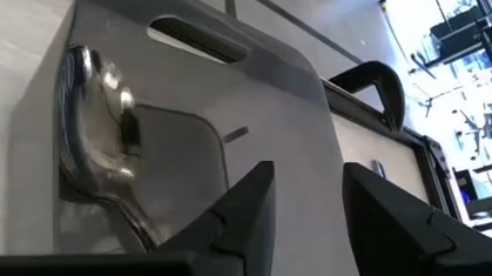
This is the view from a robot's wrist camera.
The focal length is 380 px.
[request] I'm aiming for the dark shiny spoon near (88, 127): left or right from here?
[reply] left
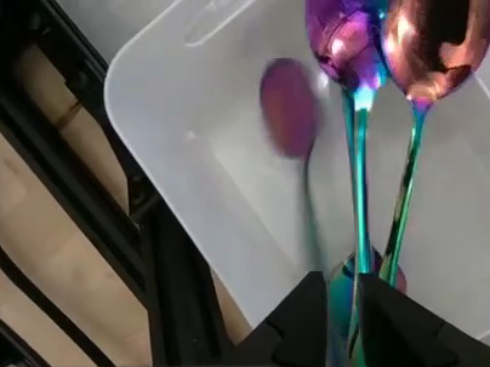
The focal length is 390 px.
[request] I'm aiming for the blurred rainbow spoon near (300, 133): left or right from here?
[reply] left
